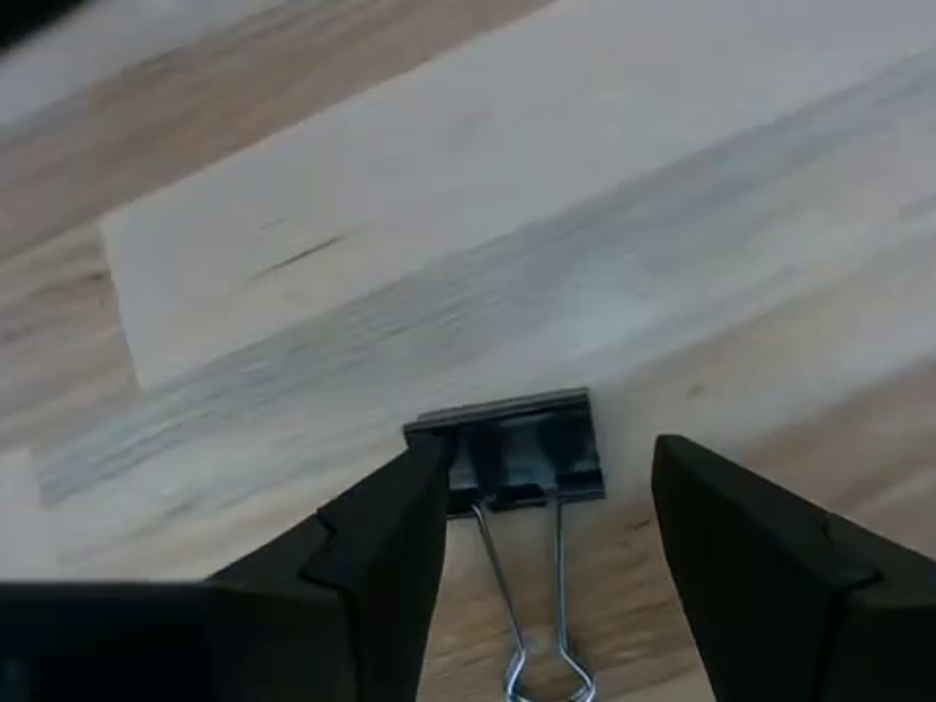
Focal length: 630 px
The small black clip located at (504, 445) lies ahead of the gripper tips, along the gripper axis, by 0.9cm.
The side-to-side move that centers the gripper on the small black clip located at (504, 445) is 0.9cm to the left.
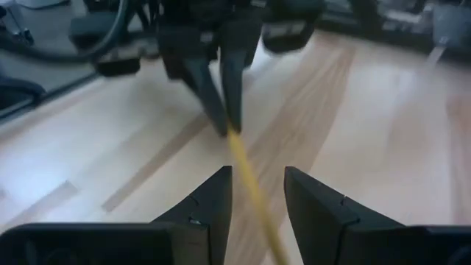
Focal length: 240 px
The pencil located at (250, 180) lies ahead of the gripper tips, along the gripper axis, by 4.5cm.
The side-to-side move that centers the gripper on the pencil located at (250, 180) is 0.1cm to the left.
